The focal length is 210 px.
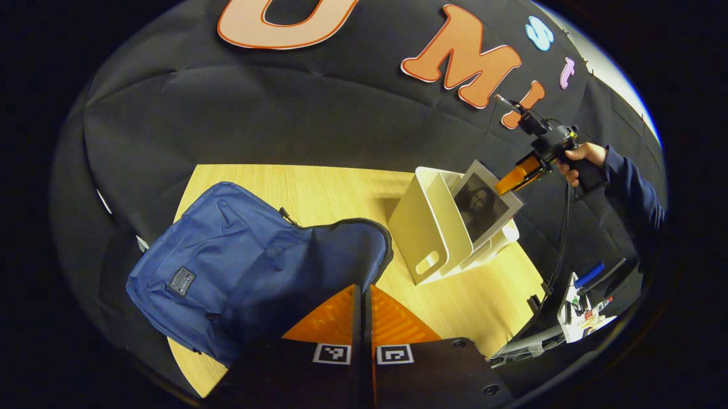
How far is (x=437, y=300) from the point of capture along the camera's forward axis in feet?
1.410

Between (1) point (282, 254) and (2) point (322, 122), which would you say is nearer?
(1) point (282, 254)

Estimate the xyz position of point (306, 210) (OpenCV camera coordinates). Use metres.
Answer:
(-0.151, 0.017, 0.524)

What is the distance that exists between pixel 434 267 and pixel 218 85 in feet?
2.195

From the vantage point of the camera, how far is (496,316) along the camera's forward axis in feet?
1.383

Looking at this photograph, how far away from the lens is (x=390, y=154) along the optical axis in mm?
689

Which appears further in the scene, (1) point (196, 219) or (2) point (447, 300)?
(2) point (447, 300)

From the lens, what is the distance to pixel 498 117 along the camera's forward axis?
0.605 m

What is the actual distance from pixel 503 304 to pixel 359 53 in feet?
2.819

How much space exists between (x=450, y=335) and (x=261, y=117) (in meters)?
0.763

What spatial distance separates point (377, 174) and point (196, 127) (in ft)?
2.038

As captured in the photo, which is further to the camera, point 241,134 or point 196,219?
point 241,134

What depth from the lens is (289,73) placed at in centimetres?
35.4

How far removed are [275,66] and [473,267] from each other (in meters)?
0.799

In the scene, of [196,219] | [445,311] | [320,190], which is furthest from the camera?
[320,190]

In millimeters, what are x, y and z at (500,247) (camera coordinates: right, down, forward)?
(404, 143, 505)

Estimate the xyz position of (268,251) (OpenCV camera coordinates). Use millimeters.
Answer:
(-156, 88, 305)

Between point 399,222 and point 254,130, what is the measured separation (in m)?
0.477

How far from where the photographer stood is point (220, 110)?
367 mm

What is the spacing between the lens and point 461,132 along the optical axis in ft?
2.145

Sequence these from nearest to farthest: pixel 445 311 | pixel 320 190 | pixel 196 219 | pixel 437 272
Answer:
pixel 196 219
pixel 445 311
pixel 437 272
pixel 320 190

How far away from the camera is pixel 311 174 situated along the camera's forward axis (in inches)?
24.88

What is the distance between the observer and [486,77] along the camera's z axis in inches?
16.73
